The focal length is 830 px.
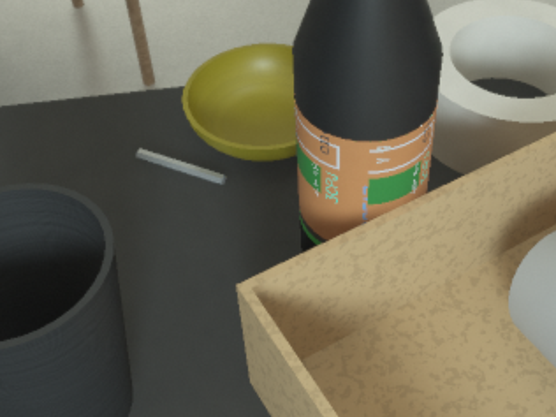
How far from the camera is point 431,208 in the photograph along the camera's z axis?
358 mm

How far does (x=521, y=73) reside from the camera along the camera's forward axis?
513 mm

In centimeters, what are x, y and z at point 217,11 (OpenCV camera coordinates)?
(-15.3, -50.3, 211.0)

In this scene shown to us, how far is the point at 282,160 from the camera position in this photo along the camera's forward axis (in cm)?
48.0

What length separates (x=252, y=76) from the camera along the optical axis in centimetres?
51.5

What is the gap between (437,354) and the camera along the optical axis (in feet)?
1.265

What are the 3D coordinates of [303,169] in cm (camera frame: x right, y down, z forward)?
(1.1, -1.7, 35.9)

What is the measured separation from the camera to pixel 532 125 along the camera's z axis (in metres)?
0.424

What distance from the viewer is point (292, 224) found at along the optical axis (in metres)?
0.448

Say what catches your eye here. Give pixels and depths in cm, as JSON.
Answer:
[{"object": "bottle", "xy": [366, 30], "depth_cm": 29.3}, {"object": "bowl", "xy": [245, 102], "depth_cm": 50.9}]

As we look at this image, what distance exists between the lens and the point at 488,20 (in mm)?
486
